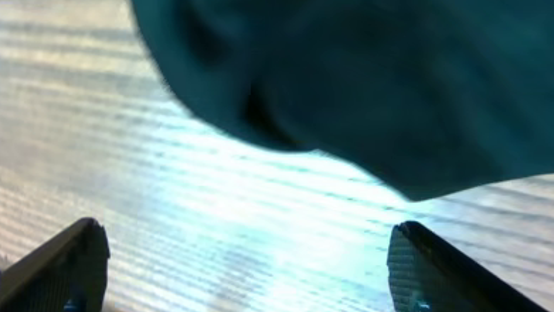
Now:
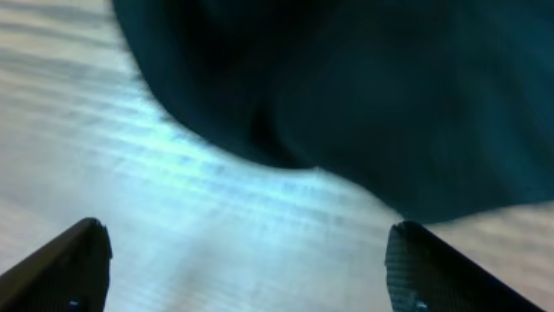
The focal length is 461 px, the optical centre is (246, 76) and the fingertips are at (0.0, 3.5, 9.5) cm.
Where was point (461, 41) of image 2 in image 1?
[430, 33]
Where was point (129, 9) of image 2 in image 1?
[150, 24]
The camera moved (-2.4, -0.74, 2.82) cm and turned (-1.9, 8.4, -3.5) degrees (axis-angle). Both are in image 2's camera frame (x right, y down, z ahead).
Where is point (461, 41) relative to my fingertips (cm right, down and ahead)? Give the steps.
In image 1: (430, 33)
Lens distortion: small
Without the rotation = (430, 33) rotated by (1.9, -8.4, 3.5) degrees = (359, 29)
Shift in x = 359 - 461 = -102 px
Pixels from centre = 359 - 246 = 113 px
Depth = (focal length · move right - pixels from centre · move ahead) / shift = (461 · (-2.4) - 113 · 2.82) / (-102) = (-1106.4 - 318.66) / (-102) = -1425.06 / (-102) = 14.0 cm
Right of the camera = (x - centre x) · depth / focal length = (461 - 246) · 14.0 / 461 = 6.5 cm
Down from the camera = (y - centre y) · depth / focal length = (41 - 76) · 14.0 / 461 = -1.1 cm
Offset = (right, down, depth) - fingertips = (6.5, -1.1, 14.0) - (0.0, 3.5, 9.5) = (6.5, -4.6, 4.5) cm
Between the fingers? no
